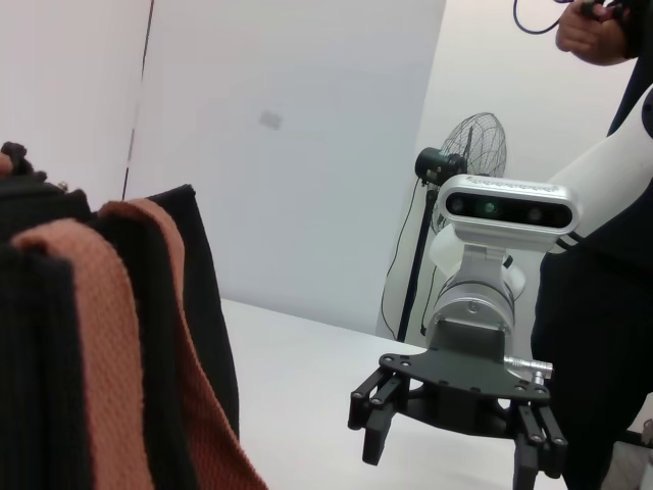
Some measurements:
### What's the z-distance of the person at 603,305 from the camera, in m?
I'd estimate 0.985 metres.

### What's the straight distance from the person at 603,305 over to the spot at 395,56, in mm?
That's roughly 510 millimetres.

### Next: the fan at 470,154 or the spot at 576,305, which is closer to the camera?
The spot at 576,305 is in front.

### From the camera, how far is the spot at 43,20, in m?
It's 0.663 metres away.

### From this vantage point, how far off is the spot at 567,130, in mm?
It's 2594 millimetres away.

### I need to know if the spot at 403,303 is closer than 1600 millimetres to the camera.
No.

